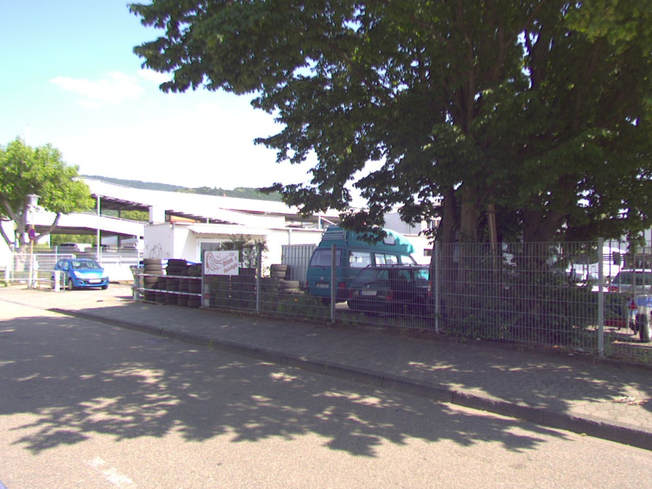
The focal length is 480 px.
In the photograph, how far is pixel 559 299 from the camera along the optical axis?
26.1 ft

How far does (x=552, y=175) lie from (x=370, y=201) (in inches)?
282

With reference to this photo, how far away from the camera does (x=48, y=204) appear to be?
36.1m

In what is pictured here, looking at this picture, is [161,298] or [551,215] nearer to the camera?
[551,215]

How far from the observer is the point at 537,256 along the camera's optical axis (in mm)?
8001

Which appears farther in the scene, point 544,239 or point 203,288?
point 203,288

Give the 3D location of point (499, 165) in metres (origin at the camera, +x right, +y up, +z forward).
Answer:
(2.37, 1.04, 6.30)

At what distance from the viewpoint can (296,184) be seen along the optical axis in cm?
1048

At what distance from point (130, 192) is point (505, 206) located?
43.7 meters

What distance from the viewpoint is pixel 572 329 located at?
7.76 meters

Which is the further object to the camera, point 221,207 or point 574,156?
point 221,207

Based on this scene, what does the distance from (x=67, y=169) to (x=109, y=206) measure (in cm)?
1703

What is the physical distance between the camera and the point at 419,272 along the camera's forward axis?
796 centimetres

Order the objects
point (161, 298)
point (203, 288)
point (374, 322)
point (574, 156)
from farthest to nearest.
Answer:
point (161, 298), point (203, 288), point (374, 322), point (574, 156)

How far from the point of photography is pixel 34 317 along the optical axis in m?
13.3

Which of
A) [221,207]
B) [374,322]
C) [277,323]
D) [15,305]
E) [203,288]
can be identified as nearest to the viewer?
[374,322]

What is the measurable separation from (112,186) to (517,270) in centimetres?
4378

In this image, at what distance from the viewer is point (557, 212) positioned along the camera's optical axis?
25.8ft

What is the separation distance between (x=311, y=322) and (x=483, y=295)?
3.67 metres

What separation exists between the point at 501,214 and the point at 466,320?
2.37m

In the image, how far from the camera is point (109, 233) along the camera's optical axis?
159ft

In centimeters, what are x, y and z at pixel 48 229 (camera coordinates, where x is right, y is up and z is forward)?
(-2536, 133, 4605)

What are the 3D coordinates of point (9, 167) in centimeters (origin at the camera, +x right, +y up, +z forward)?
(-2134, 505, 3420)
